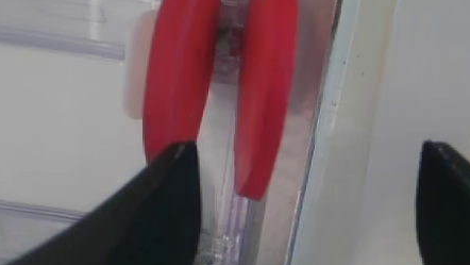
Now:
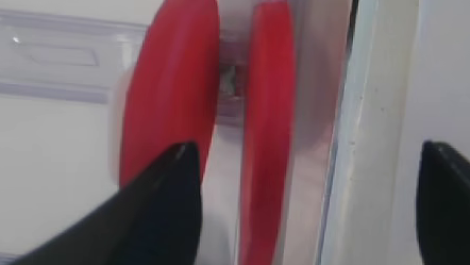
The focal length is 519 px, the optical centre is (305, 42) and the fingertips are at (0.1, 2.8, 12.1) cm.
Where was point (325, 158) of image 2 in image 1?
[311, 116]
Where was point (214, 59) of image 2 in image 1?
[216, 18]
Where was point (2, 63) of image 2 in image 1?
[12, 15]
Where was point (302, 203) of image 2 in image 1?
[287, 159]
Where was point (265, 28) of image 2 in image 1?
out of view
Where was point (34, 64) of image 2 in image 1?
[43, 17]
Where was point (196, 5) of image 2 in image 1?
out of view
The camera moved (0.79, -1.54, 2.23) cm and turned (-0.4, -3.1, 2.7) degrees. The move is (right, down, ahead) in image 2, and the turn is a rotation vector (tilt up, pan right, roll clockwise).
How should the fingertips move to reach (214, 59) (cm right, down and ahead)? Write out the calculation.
Match in image 1: (216, 18)
Lens distortion: small
Without the rotation = (216, 18) rotated by (0.4, 3.1, -2.7) degrees = (244, 18)
Shift in y = 18 - 59 = -41 px
Pixels from centre = 18 - 42 = -24 px
Depth = (focal length · move down - pixels from centre · move ahead) / shift = (519 · (-1.54) - (-24) · 2.23) / (-41) = (-799.26 - (-53.52)) / (-41) = -745.74 / (-41) = 18.2 cm
Right of the camera = (x - centre x) · depth / focal length = (214 - 305) · 18.2 / 519 = -3.2 cm
Down from the camera = (y - centre y) · depth / focal length = (59 - 42) · 18.2 / 519 = 0.6 cm
From the fingertips = (right, down, depth) - fingertips = (-3.2, 0.6, 18.2) - (0.1, 2.8, 12.1) = (-3.3, -2.2, 6.1) cm
Between the fingers? no
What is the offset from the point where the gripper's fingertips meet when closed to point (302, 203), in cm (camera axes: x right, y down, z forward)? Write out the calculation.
Match in image 1: (287, 159)
Lens distortion: small
Without the rotation = (287, 159) rotated by (0.4, 3.1, -2.7) degrees = (321, 155)
Shift in y = 155 - 203 = -48 px
Pixels from centre = 155 - 42 = 113 px
Depth = (focal length · move down - pixels from centre · move ahead) / shift = (519 · (-1.54) - 113 · 2.23) / (-48) = (-799.26 - 251.99) / (-48) = -1051.25 / (-48) = 21.9 cm
Right of the camera = (x - centre x) · depth / focal length = (302 - 305) · 21.9 / 519 = -0.1 cm
Down from the camera = (y - centre y) · depth / focal length = (203 - 42) · 21.9 / 519 = 6.8 cm
From the fingertips = (right, down, depth) - fingertips = (-0.1, 6.8, 21.9) - (0.1, 2.8, 12.1) = (-0.2, 4.0, 9.8) cm
Between the fingers? no
